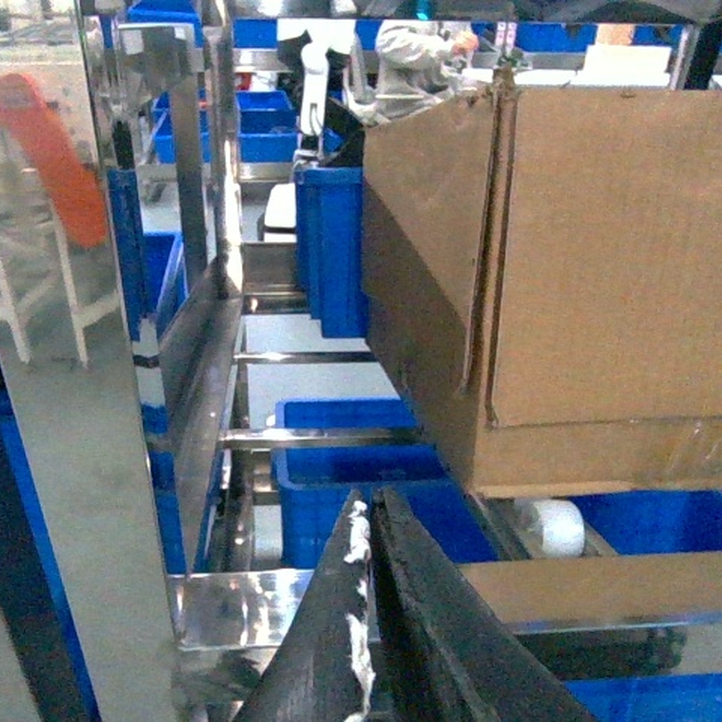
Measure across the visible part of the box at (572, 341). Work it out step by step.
Real span ≈ 20.2 cm
Edge pixels: (572, 89), (572, 494)
Span in pixels = 494 − 89 = 405 px
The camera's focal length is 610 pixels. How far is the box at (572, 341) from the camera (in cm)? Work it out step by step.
Depth = focal length × real span / span in pixels = 610 × 20.2 / 405 = 30.4 cm
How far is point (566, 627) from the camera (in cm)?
25.7
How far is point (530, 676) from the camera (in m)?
0.06
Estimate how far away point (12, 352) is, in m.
0.18
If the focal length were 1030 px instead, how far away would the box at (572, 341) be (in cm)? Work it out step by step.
Depth = focal length × real span / span in pixels = 1030 × 20.2 / 405 = 51.4 cm
